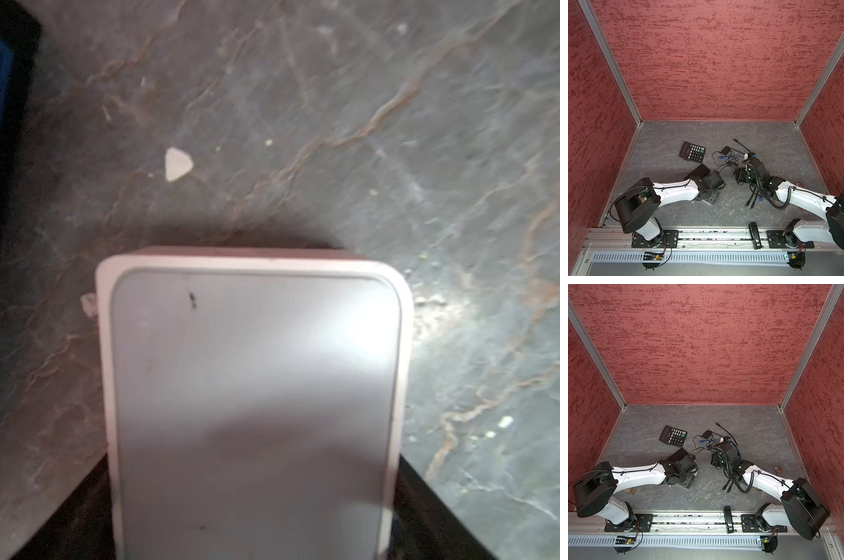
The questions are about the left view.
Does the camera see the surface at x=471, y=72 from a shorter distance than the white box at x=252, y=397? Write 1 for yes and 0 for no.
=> 0
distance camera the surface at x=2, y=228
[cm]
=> about 8.7 centimeters
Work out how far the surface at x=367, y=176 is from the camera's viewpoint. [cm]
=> about 9.7 centimeters
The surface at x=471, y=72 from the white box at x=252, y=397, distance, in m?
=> about 0.103 meters
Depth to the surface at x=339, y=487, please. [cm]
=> about 7.5 centimeters
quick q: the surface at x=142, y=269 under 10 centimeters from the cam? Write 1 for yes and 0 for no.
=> 1
